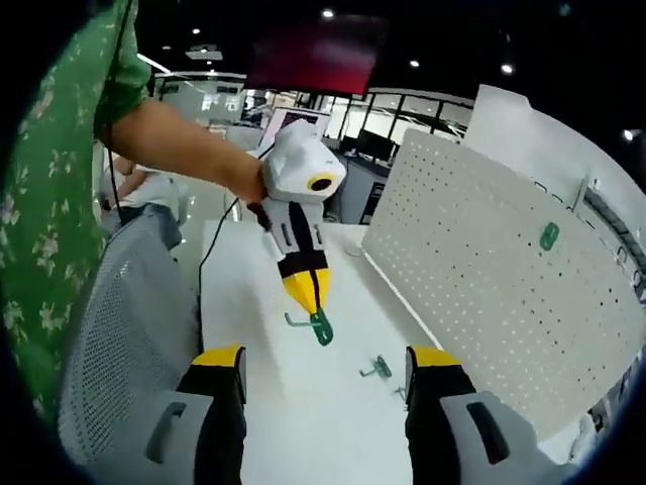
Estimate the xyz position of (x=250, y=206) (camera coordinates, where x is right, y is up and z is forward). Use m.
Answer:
(-0.102, 0.058, 0.272)

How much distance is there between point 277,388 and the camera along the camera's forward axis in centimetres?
24.3

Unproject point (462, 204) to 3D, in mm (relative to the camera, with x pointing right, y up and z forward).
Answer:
(258, 85, 338)

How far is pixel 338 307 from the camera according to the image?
0.412 metres

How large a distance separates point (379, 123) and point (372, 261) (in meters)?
4.911

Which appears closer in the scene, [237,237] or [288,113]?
[237,237]

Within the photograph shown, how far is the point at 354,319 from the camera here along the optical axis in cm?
39.6

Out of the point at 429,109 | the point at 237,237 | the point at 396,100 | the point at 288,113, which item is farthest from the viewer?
the point at 396,100

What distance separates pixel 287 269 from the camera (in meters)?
0.216

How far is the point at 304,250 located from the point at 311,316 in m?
0.073

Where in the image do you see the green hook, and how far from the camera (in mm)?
(317, 325), 214 mm

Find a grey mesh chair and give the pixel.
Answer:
(120, 324)

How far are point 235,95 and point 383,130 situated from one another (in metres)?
3.445

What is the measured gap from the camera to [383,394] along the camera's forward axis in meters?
0.272

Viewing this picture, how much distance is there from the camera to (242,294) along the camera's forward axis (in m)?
0.366

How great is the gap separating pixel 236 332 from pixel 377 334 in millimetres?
252

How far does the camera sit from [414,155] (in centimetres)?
43.0

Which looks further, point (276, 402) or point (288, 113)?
point (288, 113)

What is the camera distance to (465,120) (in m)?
2.477

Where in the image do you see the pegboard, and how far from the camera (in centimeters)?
[475,273], 31.8 centimeters
